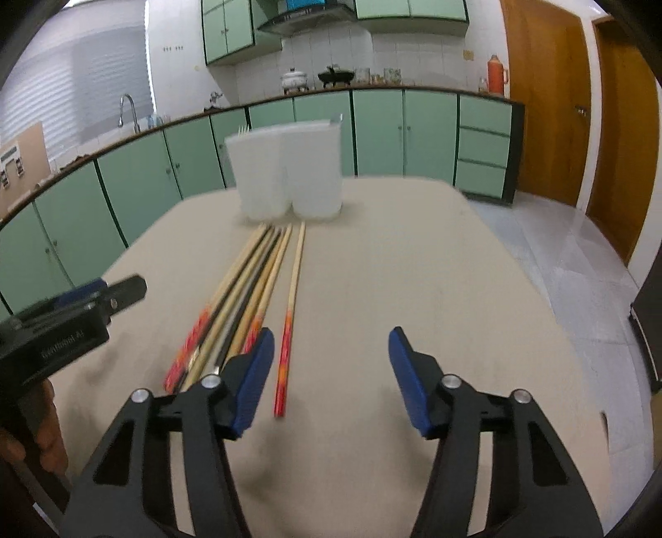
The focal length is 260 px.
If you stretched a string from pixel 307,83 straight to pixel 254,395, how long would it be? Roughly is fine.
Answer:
2.60 m.
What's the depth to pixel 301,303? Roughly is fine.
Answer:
0.21 m.
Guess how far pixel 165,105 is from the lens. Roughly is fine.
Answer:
1.46 m.
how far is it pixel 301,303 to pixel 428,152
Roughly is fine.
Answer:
1.69 m.
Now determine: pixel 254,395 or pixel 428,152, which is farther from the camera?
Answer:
Pixel 428,152.
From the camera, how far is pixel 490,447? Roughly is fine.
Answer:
0.10 m.
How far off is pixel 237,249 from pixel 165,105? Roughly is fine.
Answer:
2.25 m.
